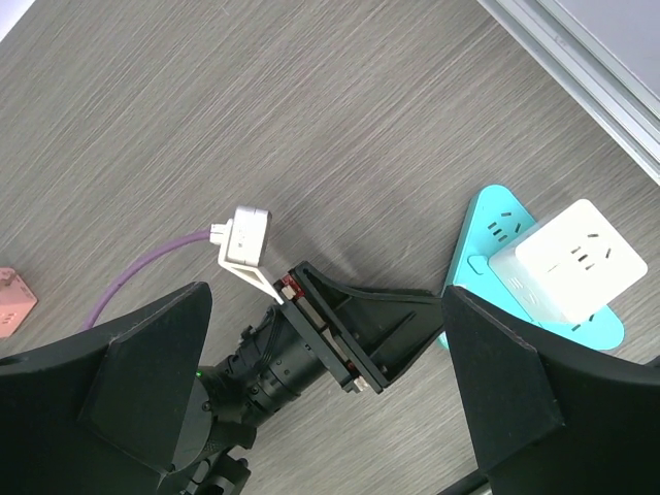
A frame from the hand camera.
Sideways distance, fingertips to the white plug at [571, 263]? Right: 15.0 centimetres
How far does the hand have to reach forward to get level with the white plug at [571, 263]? 6.9 centimetres
